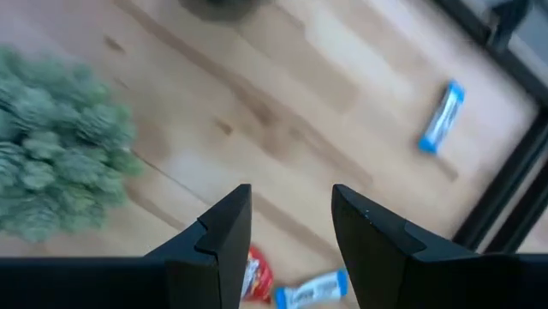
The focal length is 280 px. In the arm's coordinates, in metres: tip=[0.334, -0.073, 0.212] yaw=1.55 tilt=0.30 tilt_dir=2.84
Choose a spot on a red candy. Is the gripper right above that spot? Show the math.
Red candy: at (258, 277)
Spot straight below the gripper: (266, 155)
Offset right in the picture ≈ -0.010 m
Offset up in the picture ≈ -0.135 m
Picture right, in the arm's axes = (cos(yaw), sin(yaw)) = (cos(1.55), sin(1.55)) = (0.021, 1.000)
Picture up, in the arm's axes = (-sin(yaw), cos(yaw)) = (-1.000, 0.021)
Move = offset right × picture right + offset up × picture up = -0.010 × (0.021, 1.000) + (-0.135) × (-1.000, 0.021) = (0.135, -0.013) m
Goal = tip + move = (0.334, -0.073) + (0.135, -0.013) = (0.469, -0.086) m
Distance to move = √(0.135² + (-0.013)²) = 0.136 m
Lined up (within 0.02 m)? 0.136 ≥ 0.02, so no
